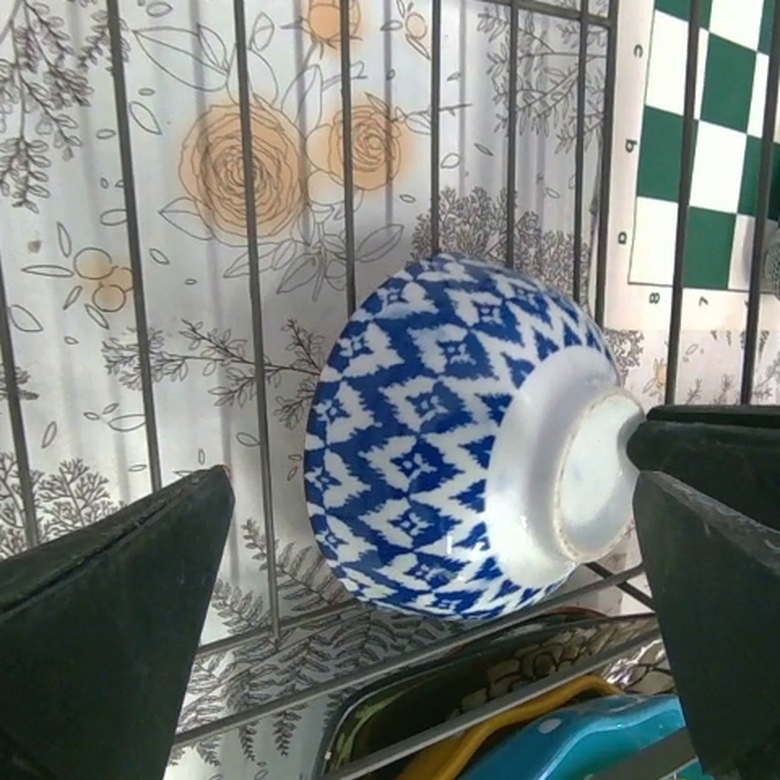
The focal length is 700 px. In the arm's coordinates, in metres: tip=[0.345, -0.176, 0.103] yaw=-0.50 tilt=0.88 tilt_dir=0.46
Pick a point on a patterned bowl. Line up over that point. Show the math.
Patterned bowl: pixel (468, 470)
Spot straight below the gripper: (354, 453)
Gap right in the image ≈ 0.021 m
Gap up in the image ≈ -0.003 m
Image right, in the arm's axes = (cos(yaw), sin(yaw)) = (cos(-0.50), sin(-0.50)) = (0.878, -0.479)
Image up, in the arm's axes = (-sin(yaw), cos(yaw)) = (0.479, 0.878)
Move = gap right * image right + gap up * image up = 0.021 * (0.878, -0.479) + (-0.003) * (0.479, 0.878) = (0.017, -0.013) m
New position = tip + move = (0.345, -0.176) + (0.017, -0.013) = (0.362, -0.189) m
Length of the move = sqrt(0.017^2 + (-0.013)^2) = 0.021 m
Already lined up (within 0.02 m)? 0.021 >= 0.02, so no
